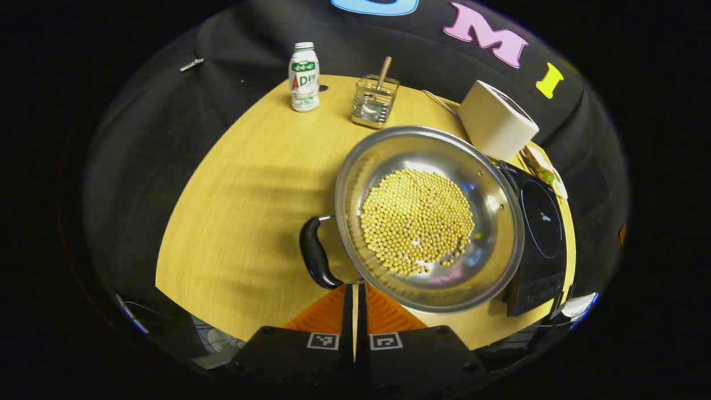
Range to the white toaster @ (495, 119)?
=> 271 millimetres.
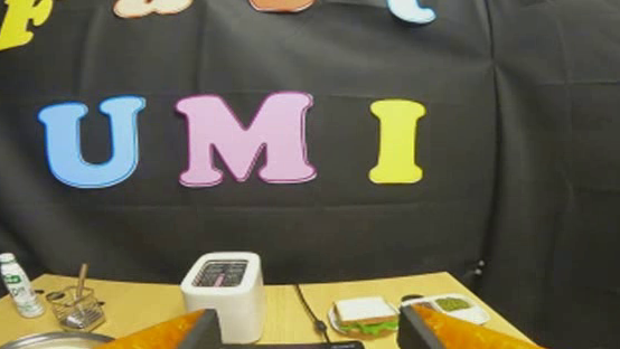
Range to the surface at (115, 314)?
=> 648 millimetres.
